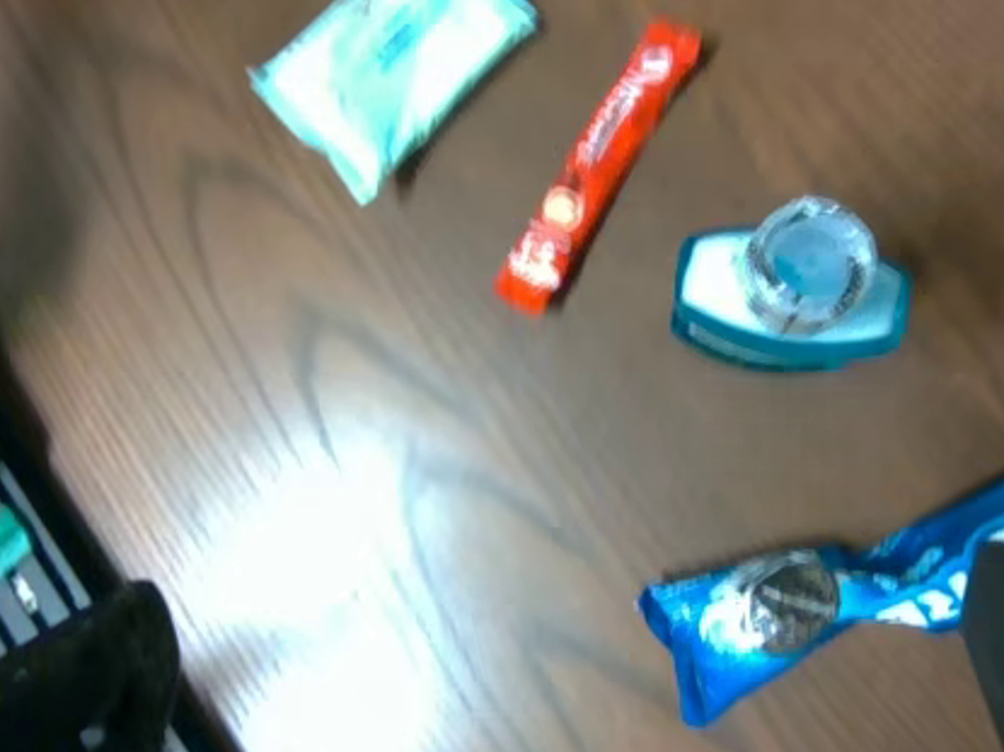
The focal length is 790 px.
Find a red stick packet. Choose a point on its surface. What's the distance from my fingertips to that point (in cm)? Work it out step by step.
Where the fingertips would meet: pixel (542, 627), depth ≈ 9.5 cm
Red stick packet: pixel (533, 279), depth ≈ 37.2 cm
Ahead = object depth - fingertip depth = 37.2 - 9.5 = 27.7 cm
Right of the fingertips ≈ -0.5 cm
Down from the fingertips ≈ -6.3 cm
Distance = sqrt(ahead^2 + right^2 + down^2) = sqrt(27.7^2 + (-0.5)^2 + (-6.3)^2) = 28.4 cm
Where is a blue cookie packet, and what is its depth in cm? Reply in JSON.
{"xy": [741, 617], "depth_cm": 32.1}
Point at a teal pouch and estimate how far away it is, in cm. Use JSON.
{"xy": [393, 54], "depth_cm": 37.9}
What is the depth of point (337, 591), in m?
0.385
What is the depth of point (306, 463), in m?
0.396
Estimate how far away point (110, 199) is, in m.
0.432
